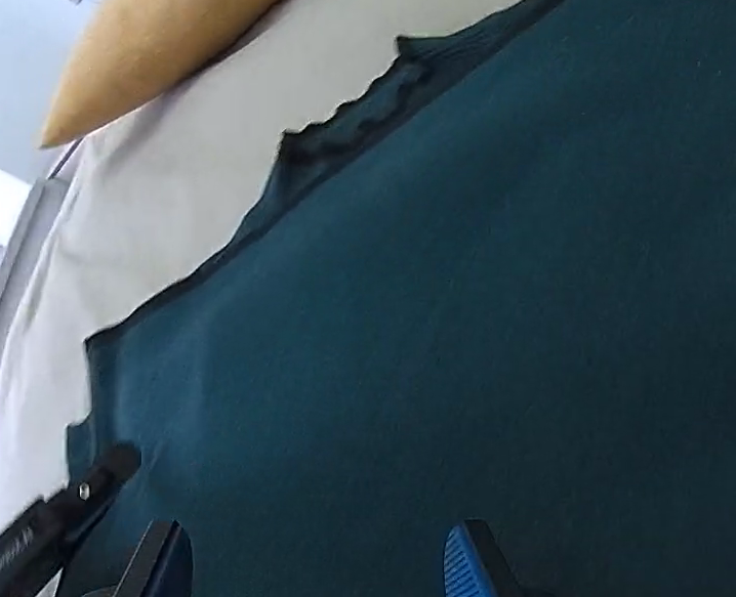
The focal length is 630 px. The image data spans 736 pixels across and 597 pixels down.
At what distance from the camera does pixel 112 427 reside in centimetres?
34.8

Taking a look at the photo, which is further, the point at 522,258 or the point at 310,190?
the point at 310,190

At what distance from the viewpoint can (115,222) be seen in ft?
1.845

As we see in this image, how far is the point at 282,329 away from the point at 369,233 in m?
0.057

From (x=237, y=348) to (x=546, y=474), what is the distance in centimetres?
17.4

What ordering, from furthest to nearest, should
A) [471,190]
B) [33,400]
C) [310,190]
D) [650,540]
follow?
[33,400] → [310,190] → [471,190] → [650,540]

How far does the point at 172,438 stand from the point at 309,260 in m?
0.111

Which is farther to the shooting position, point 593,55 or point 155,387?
point 155,387

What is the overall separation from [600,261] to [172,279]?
286 millimetres

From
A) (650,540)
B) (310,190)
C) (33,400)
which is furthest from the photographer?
(33,400)

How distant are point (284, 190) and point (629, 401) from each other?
22.5 cm

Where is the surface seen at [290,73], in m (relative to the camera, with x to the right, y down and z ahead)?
(-0.052, -0.161, 0.422)

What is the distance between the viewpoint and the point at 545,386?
0.566ft

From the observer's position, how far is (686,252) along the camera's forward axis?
0.521 feet

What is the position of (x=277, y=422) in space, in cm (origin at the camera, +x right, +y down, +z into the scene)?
(-3.6, 4.9, 24.5)

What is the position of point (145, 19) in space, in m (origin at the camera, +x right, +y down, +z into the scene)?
(-0.215, -0.287, 0.559)

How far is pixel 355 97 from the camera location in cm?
33.4

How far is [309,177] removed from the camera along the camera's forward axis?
1.051 ft

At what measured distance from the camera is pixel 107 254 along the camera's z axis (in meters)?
0.532

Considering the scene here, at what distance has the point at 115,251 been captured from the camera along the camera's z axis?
51.9cm

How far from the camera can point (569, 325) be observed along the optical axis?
0.176m

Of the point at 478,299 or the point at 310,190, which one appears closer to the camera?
the point at 478,299

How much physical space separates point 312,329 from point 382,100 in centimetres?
12.7
